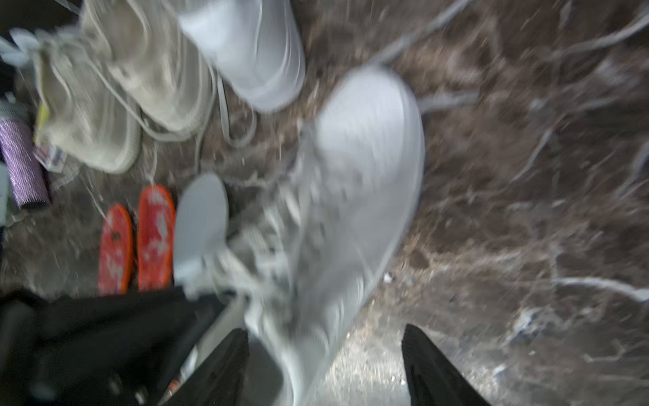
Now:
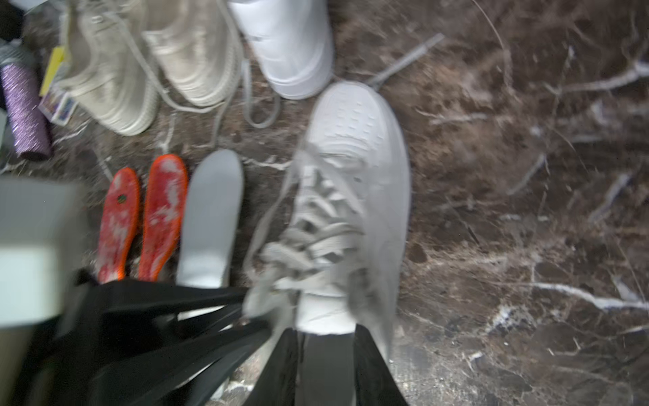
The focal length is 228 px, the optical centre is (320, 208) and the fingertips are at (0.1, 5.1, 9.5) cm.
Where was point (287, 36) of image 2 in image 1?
[243, 46]
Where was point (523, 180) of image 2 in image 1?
[529, 162]
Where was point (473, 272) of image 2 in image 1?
[484, 274]
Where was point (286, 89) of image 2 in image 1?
[259, 102]
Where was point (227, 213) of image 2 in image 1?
[215, 239]
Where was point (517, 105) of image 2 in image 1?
[510, 78]
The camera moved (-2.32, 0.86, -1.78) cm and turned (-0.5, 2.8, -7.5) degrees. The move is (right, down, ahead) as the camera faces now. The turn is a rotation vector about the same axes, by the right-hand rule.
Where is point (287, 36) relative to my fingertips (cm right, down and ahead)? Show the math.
In image 1: (243, 46)
Lens distortion: small
Without the rotation = (243, 46) rotated by (0.5, -2.8, 7.5) degrees = (252, 31)
Shift in x = 252 - 287 = -35 px
Pixels from centre = 252 - 320 = -68 px
Depth = (focal length * move right - pixels from centre * move ahead) / shift = (228 * (-2.32) - (-68) * (-1.78)) / (-35) = (-528.96 - 121.04) / (-35) = -650 / (-35) = 18.6 cm
Right of the camera ≈ -2.7 cm
Down from the camera ≈ -13.1 cm
Offset = (right, down, depth) - fingertips = (-2.7, -13.1, 18.6) - (0.1, 5.1, 9.5) = (-2.8, -18.2, 9.1) cm
Between the fingers? no
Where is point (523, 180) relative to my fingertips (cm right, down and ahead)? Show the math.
In image 1: (529, 162)
Lens distortion: small
Without the rotation = (529, 162) rotated by (0.5, -2.8, 7.5) degrees = (514, 188)
Shift in x = 514 - 523 = -9 px, too small to triangulate
Depth ≈ 19.5 cm
Right of the camera ≈ 17.4 cm
Down from the camera ≈ -2.2 cm
Offset = (right, down, depth) - fingertips = (17.4, -2.2, 19.5) - (0.1, 5.1, 9.5) = (17.3, -7.3, 10.0) cm
Between the fingers? no
